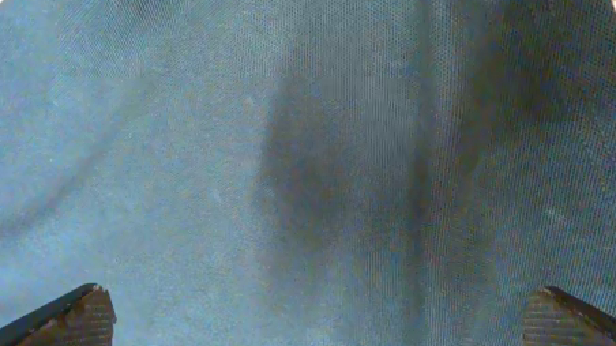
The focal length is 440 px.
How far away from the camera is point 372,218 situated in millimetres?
151

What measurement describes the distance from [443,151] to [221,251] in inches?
3.71

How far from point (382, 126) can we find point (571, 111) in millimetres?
53

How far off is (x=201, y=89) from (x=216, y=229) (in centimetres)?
5.5

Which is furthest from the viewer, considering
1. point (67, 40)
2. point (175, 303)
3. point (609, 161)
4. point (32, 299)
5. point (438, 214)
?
point (32, 299)

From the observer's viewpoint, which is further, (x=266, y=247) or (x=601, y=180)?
(x=266, y=247)

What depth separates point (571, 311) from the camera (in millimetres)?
80

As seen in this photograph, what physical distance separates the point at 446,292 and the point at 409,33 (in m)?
0.087

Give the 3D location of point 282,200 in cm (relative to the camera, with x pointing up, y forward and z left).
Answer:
(-1.0, 16.0, 0.9)

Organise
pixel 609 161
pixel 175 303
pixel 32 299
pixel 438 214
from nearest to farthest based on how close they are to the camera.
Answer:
pixel 609 161
pixel 438 214
pixel 175 303
pixel 32 299

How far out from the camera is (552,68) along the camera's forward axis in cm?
11.7

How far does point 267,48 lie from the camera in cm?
14.1

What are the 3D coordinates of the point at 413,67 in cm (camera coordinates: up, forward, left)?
(3.1, 12.9, -3.1)

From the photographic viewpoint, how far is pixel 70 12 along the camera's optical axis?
161 millimetres

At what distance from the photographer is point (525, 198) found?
0.132 metres

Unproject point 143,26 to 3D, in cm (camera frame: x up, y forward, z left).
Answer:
(5.1, 15.3, 5.8)

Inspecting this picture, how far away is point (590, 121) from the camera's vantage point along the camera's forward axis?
11.9 centimetres

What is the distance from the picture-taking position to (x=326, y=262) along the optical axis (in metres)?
0.163

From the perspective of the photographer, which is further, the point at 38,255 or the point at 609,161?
the point at 38,255

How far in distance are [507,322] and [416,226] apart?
4.4cm

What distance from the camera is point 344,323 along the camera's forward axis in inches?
6.70

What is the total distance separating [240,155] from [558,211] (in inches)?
4.09

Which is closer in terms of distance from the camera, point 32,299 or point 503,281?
point 503,281
